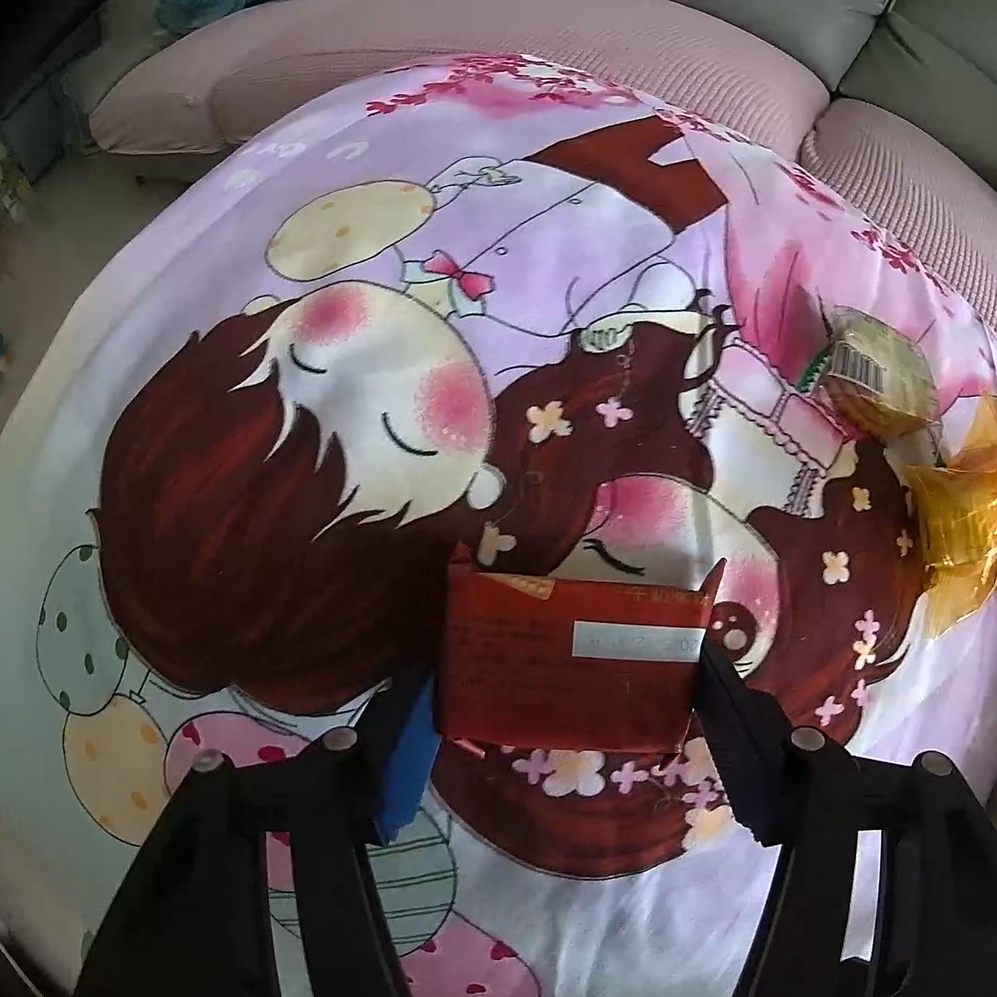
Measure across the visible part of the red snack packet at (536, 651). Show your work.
Real size ≈ 5.9 cm
Opposite edges: (441, 648), (698, 658)
Size in the image = sqrt((698 - 441)^2 + (658 - 648)^2) = 257 px
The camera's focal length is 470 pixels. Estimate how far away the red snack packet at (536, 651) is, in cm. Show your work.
Depth = focal length * real size / size in the image = 470 * 5.9 / 257 = 10.8 cm
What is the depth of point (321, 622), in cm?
11.6
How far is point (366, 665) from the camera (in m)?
0.12
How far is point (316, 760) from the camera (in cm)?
6.6
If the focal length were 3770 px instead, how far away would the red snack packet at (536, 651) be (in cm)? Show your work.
Depth = focal length * real size / size in the image = 3770 * 5.9 / 257 = 86.5 cm
